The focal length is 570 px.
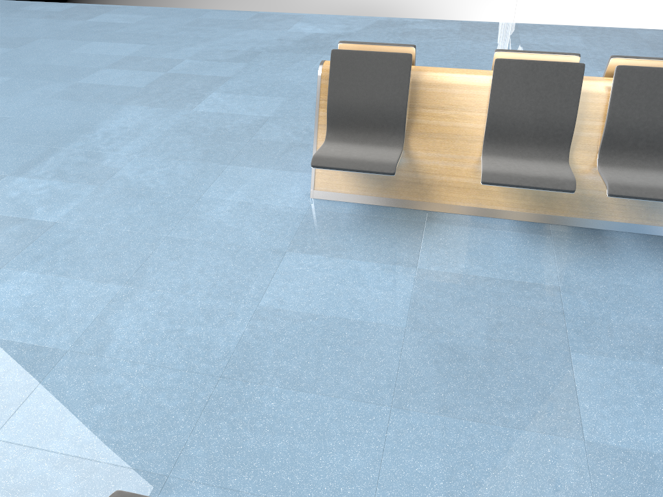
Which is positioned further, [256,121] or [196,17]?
[196,17]

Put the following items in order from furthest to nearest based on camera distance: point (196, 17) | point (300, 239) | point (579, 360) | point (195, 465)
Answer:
point (196, 17) → point (300, 239) → point (579, 360) → point (195, 465)

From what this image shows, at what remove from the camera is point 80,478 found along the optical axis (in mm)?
2063

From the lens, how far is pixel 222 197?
12.4 feet

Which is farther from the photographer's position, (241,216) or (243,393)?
(241,216)

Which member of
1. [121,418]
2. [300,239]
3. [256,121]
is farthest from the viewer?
[256,121]

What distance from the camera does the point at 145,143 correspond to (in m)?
4.53

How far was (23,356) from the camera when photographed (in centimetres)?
257

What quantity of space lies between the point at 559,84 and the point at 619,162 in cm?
56

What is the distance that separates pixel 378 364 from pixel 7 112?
4.38 metres

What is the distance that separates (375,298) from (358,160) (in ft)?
2.80

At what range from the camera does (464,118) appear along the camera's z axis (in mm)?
3457

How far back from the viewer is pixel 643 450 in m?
2.15

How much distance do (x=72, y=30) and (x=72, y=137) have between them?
3.82m

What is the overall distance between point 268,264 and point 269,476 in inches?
52.0

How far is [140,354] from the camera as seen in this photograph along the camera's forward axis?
8.47 ft

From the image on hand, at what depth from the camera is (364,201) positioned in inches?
146

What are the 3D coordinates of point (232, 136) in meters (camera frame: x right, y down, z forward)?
(-0.80, -0.90, 4.63)

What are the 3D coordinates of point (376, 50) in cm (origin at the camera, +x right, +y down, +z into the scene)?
(28, -124, 361)

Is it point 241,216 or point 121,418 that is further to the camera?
point 241,216

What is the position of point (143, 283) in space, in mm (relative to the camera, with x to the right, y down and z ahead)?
(-988, 185, 3017)

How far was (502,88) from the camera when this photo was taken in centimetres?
331

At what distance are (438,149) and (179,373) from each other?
2.04m
